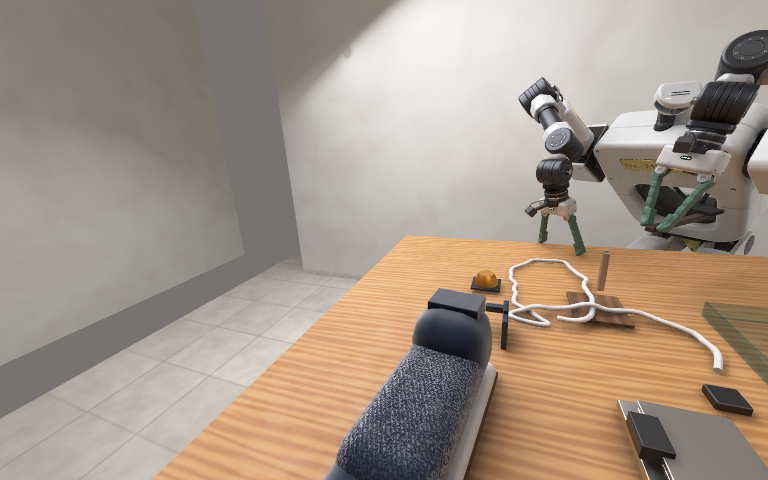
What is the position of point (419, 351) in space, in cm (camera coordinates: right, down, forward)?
(4.9, 15.3, 43.0)

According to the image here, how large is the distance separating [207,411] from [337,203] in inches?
60.53

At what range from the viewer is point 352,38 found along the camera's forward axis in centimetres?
201.3

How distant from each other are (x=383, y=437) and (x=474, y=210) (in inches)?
74.51

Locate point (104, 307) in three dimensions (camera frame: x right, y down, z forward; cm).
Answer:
(-197.4, 47.7, 221.2)

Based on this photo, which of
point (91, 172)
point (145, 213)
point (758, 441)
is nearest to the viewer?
point (758, 441)

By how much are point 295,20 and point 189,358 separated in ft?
7.29

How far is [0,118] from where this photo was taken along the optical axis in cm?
171.2

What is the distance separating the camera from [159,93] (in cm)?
246.3

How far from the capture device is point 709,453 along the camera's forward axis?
0.34 metres

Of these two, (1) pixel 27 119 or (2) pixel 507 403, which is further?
(1) pixel 27 119

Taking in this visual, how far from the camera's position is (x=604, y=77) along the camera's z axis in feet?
5.29

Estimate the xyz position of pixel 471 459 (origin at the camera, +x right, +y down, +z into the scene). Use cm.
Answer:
(10.4, 26.1, 37.3)

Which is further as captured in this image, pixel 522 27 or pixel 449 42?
pixel 449 42

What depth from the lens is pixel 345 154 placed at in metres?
2.28

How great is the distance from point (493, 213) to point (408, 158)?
2.193 feet

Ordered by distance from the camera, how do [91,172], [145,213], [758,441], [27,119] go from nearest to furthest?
[758,441] < [27,119] < [91,172] < [145,213]

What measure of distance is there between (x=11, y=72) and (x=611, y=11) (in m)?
3.19

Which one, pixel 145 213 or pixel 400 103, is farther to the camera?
pixel 145 213

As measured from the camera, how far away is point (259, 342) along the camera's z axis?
1837 millimetres

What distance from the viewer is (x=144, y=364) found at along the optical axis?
1.71 metres

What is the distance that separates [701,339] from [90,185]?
3.01m

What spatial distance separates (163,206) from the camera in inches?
100.20
